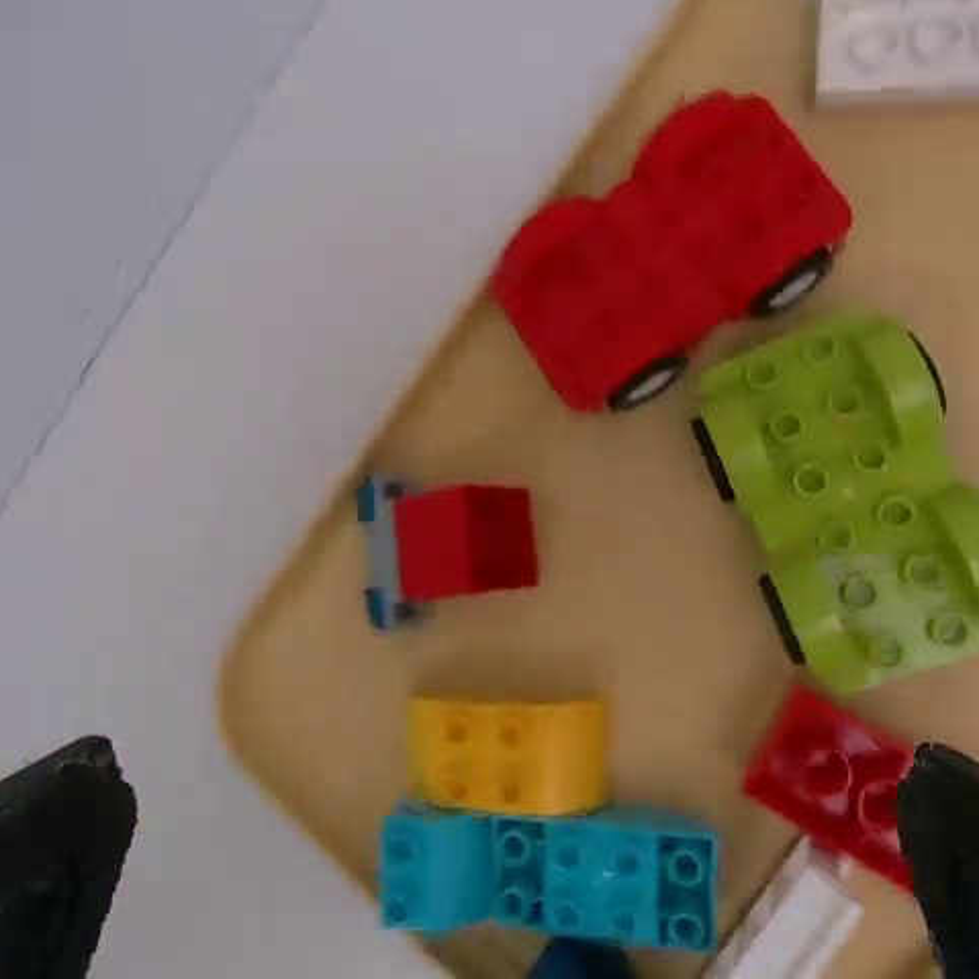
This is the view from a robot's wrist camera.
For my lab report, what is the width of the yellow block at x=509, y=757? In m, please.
0.033 m or so.
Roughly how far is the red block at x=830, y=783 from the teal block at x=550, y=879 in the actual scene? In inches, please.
I'd say 3.3 in.
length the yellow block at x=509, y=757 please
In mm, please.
Best guess, 63 mm.
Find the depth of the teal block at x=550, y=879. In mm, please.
It's roughly 234 mm from the lens.
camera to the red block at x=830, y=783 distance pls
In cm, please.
The red block at x=830, y=783 sits about 20.9 cm away.
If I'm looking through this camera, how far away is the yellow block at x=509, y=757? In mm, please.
Close to 239 mm.
